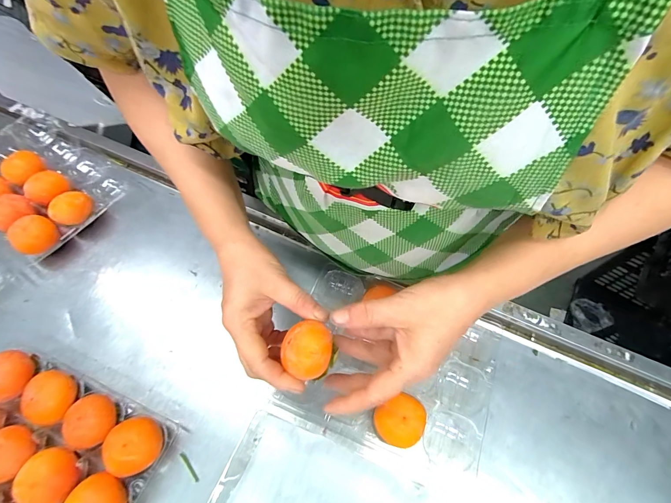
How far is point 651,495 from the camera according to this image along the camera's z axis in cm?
34.0

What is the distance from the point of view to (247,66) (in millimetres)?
159

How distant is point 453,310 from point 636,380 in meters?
0.325

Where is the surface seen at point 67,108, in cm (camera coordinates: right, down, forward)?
(-71.8, -38.2, 91.6)

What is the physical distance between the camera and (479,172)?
0.581 ft

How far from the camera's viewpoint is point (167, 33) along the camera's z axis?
0.212 m

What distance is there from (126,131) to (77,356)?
2.527 feet

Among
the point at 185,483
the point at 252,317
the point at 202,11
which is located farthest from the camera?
the point at 185,483

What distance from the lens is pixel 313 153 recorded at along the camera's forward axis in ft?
0.598

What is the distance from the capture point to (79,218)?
453mm

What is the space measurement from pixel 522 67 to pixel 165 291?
43.4cm

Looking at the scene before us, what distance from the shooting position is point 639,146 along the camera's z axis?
186 millimetres

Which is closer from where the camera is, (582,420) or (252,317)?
(252,317)

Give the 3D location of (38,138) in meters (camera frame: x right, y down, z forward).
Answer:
(-0.454, -0.172, 0.524)

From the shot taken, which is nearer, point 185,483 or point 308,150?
point 308,150

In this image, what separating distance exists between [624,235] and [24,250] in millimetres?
614

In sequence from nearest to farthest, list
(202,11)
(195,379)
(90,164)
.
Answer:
1. (202,11)
2. (195,379)
3. (90,164)

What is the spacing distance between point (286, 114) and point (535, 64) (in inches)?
4.25

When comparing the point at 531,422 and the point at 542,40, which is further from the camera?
the point at 531,422

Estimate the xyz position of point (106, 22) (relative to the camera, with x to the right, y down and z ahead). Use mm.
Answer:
(-158, -158, 237)

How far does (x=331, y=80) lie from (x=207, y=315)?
1.156 ft

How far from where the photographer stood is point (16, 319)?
16.18 inches

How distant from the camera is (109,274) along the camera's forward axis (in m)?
0.441
